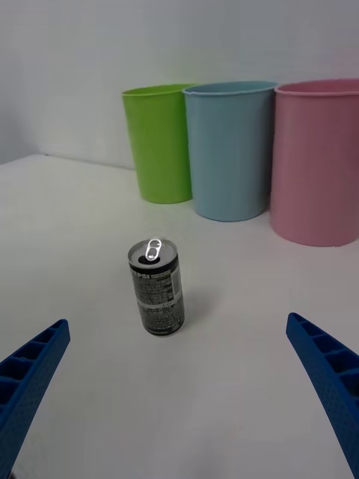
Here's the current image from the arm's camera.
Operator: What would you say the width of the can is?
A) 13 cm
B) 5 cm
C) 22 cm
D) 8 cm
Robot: B
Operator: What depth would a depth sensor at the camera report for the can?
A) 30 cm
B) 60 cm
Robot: A
